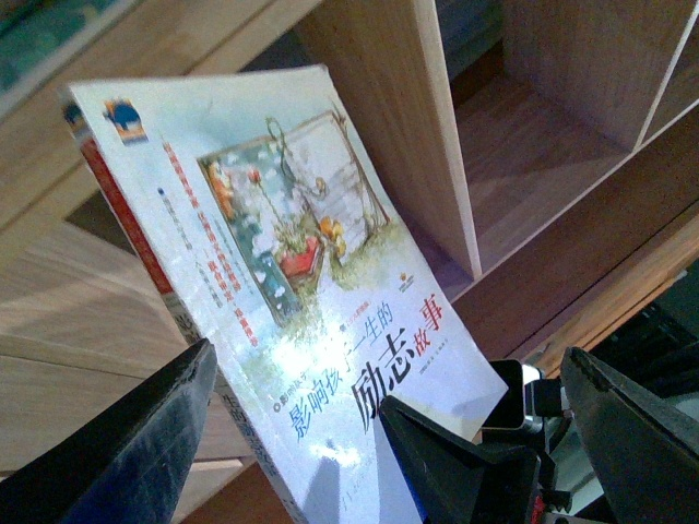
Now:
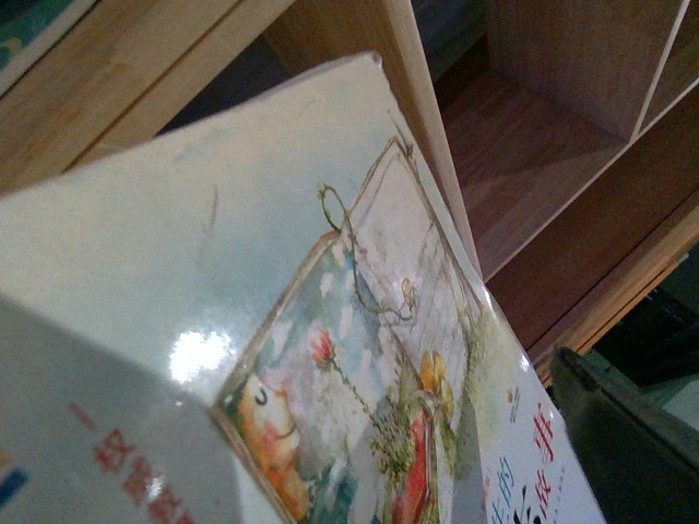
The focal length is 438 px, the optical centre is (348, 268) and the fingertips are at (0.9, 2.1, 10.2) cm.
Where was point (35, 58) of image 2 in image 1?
[110, 22]
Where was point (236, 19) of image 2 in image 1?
[282, 5]
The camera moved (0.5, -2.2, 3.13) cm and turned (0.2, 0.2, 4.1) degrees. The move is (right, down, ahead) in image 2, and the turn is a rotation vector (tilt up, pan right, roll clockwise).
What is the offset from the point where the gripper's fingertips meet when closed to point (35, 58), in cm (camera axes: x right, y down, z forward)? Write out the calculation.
Match in image 1: (110, 22)
Lens distortion: small
Without the rotation = (110, 22) rotated by (-0.2, -0.2, -4.1) degrees = (92, 41)
Disparity in x = 92 - 35 = 57 px
Pixels from centre = 92 - 348 = -256 px
Depth = (focal length * move right - pixels from centre * move ahead) / disparity = (438 * 0.5 - (-256) * 3.13) / 57 = (219 - (-801.28)) / 57 = 1020.28 / 57 = 17.9 cm
Right of the camera ~ -13.0 cm
Down from the camera ~ -8.7 cm
From the fingertips = (right, down, depth) - fingertips = (-13.0, -8.7, 17.9) - (0.9, 2.1, 10.2) = (-13.9, -10.8, 7.7) cm
If I closed now, would that point be between the fingertips? no
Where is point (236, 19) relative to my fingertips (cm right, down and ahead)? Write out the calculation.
Match in image 1: (282, 5)
Lens distortion: small
Without the rotation = (282, 5) rotated by (-0.2, -0.2, -4.1) degrees = (262, 12)
Disparity in x = 262 - 236 = 26 px
Pixels from centre = 262 - 348 = -86 px
Depth = (focal length * move right - pixels from centre * move ahead) / disparity = (438 * 0.5 - (-86) * 3.13) / 26 = (219 - (-269.18)) / 26 = 488.18 / 26 = 18.8 cm
Right of the camera = (x - centre x) * depth / focal length = (236 - 348) * 18.8 / 438 = -4.8 cm
Down from the camera = (y - centre y) * depth / focal length = (19 - 268) * 18.8 / 438 = -10.7 cm
From the fingertips = (right, down, depth) - fingertips = (-4.8, -10.7, 18.8) - (0.9, 2.1, 10.2) = (-5.7, -12.8, 8.6) cm
If I closed now, would that point be between the fingertips? no
